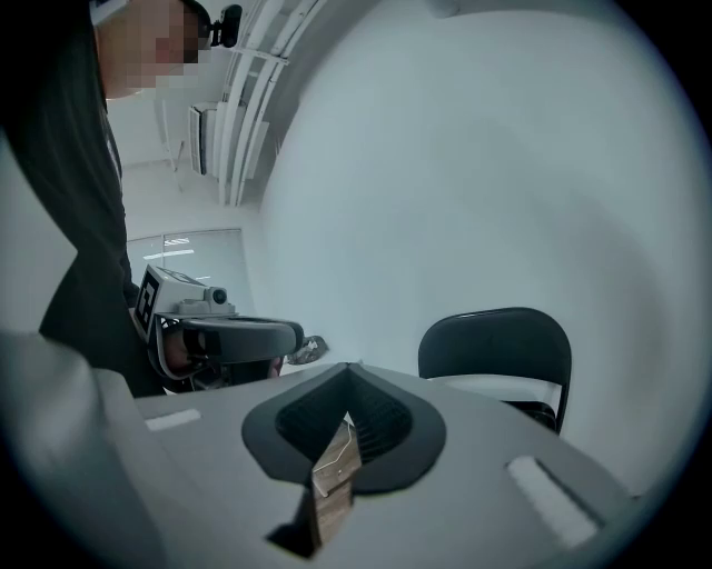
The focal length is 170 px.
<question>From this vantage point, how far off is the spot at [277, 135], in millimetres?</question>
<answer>~1491 millimetres</answer>
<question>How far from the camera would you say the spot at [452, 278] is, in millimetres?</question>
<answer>~460 millimetres</answer>
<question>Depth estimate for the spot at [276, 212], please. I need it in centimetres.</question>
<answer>~159.4 centimetres</answer>
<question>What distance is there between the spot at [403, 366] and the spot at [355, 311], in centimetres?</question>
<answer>~34.3 centimetres</answer>
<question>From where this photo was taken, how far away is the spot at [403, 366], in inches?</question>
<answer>~25.6 inches</answer>
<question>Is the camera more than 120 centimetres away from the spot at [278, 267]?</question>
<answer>yep</answer>
